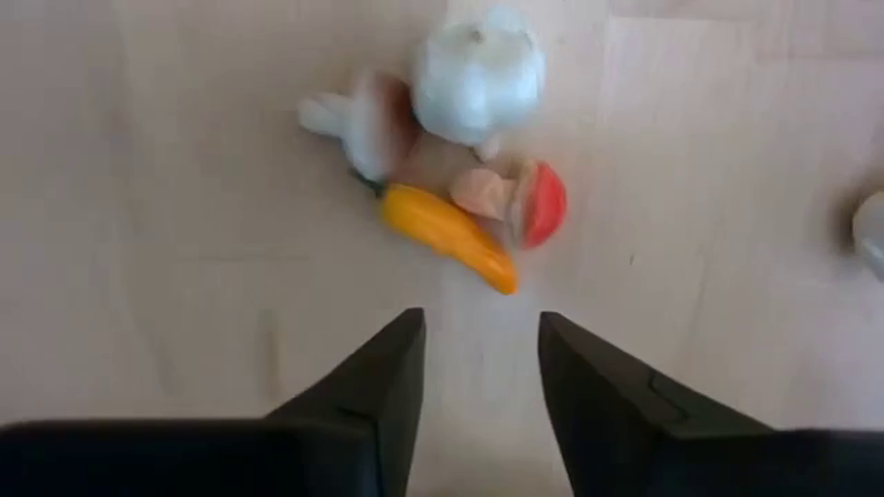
Q: Looking at this frame, should the TCP go left to align with the red-capped toy mushroom at (x=522, y=200)? Reply YES or NO.
A: NO
Q: Do you know how far the fingertips are from the garlic bulb at (x=479, y=66)?
A: Around 0.061 m
Q: Up or down, in the image from the gripper's camera, to point the fingers at the red-capped toy mushroom at (x=522, y=200)?
A: Up
